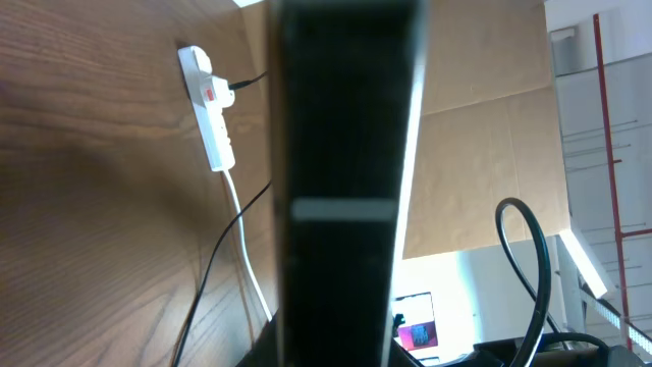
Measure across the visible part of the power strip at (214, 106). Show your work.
Actual size ≈ 20.3 cm
Endpoints: (197, 47), (232, 166)
Apparent size = √((232 - 197)² + (166 - 47)²) = 124 px
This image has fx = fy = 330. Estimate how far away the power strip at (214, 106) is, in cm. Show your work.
Depth = focal length × actual size / apparent size = 330 × 20.3 / 124 = 54.0 cm
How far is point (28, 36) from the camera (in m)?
0.281
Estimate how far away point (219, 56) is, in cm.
69.9
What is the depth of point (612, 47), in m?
2.552
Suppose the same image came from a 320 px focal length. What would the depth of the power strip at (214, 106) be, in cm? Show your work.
Depth = focal length × actual size / apparent size = 320 × 20.3 / 124 = 52.4 cm
